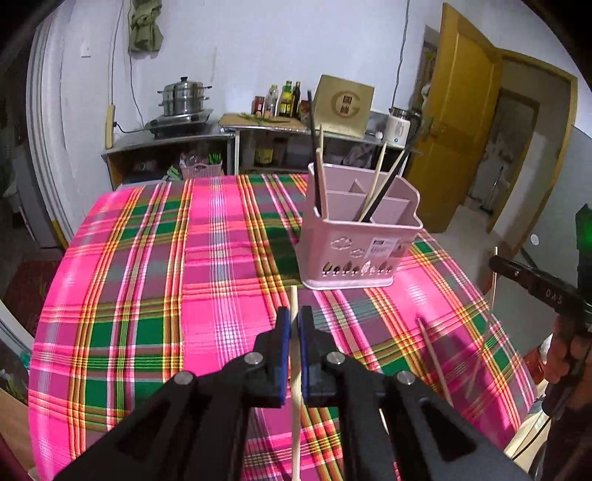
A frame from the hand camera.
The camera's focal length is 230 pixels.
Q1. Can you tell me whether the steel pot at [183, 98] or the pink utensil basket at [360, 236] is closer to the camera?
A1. pink utensil basket

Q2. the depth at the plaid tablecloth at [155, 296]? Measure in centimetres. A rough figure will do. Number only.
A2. 26

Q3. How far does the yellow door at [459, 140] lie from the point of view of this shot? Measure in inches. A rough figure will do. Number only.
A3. 48

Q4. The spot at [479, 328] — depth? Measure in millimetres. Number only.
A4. 271

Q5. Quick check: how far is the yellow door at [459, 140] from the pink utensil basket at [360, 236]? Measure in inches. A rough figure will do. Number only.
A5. 69

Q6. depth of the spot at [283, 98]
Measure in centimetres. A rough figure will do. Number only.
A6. 121

